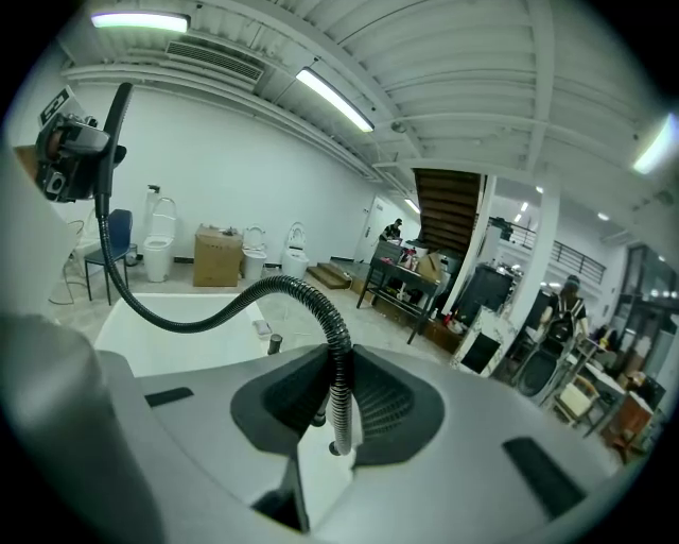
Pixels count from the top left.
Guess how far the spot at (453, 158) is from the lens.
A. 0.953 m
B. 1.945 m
B
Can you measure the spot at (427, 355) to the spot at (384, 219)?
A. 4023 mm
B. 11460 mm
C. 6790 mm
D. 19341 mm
A
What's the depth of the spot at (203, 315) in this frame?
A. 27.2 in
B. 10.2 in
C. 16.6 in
A
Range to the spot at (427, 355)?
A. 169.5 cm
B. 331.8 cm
A
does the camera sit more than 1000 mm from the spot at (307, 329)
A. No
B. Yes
B
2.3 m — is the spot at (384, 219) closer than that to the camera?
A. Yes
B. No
B
